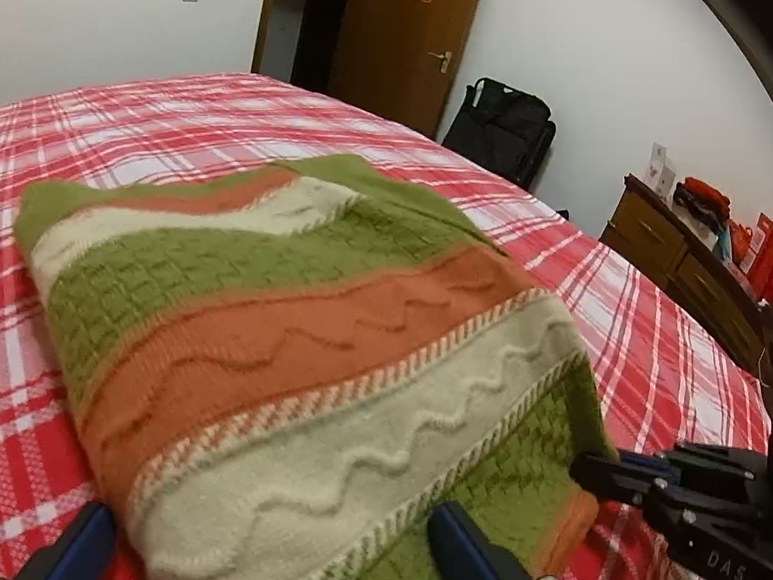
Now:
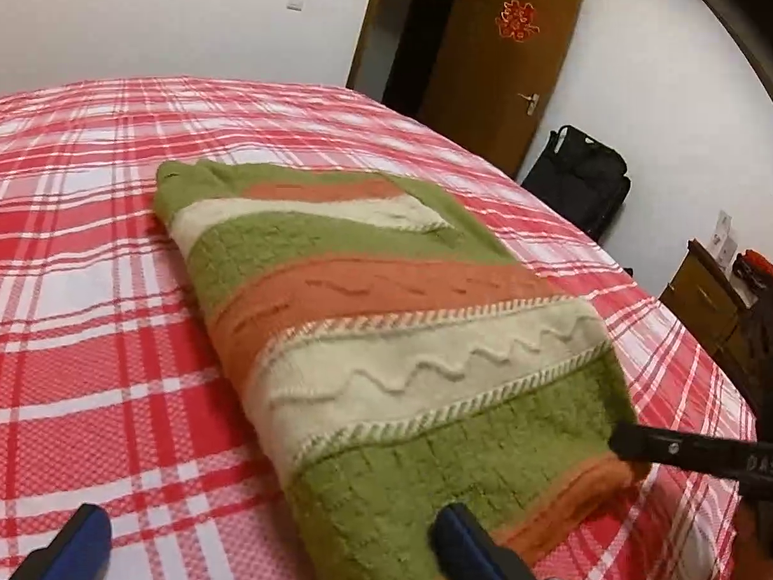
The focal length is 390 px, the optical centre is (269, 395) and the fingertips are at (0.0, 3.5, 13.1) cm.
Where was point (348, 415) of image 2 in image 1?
out of view
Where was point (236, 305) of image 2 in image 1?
[97, 408]
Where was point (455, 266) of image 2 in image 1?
[387, 283]
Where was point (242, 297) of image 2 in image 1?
[101, 394]
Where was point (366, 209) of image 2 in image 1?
[262, 213]
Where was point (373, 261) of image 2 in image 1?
[275, 300]
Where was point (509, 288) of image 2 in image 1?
[461, 302]
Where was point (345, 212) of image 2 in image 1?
[236, 223]
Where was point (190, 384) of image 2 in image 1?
[67, 508]
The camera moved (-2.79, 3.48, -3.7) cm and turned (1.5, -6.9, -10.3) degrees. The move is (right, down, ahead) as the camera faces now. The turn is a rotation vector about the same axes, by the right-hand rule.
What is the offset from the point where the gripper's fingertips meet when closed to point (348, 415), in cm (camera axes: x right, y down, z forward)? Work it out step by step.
Same point in image 1: out of view, so can't triangulate
Estimated depth: about 11.1 cm
Right of the camera = (x - centre x) * depth / focal length = (348 - 269) * 11.1 / 390 = 2.2 cm
Down from the camera = (y - centre y) * depth / focal length = (415 - 395) * 11.1 / 390 = 0.6 cm
From the fingertips = (right, down, depth) - fingertips = (2.2, 0.6, 11.1) - (0.0, 3.5, 13.1) = (2.2, -2.9, -2.0) cm
Between the fingers? no
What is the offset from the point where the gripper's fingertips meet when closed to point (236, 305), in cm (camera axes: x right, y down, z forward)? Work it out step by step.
Same point in image 1: (97, 408)
Lens distortion: too large to triangulate
Estimated depth: about 14.5 cm
Right of the camera = (x - centre x) * depth / focal length = (236 - 269) * 14.5 / 390 = -1.2 cm
Down from the camera = (y - centre y) * depth / focal length = (305 - 395) * 14.5 / 390 = -3.3 cm
From the fingertips = (right, down, depth) - fingertips = (-1.2, -3.3, 14.5) - (0.0, 3.5, 13.1) = (-1.2, -6.8, 1.4) cm
Between the fingers? no
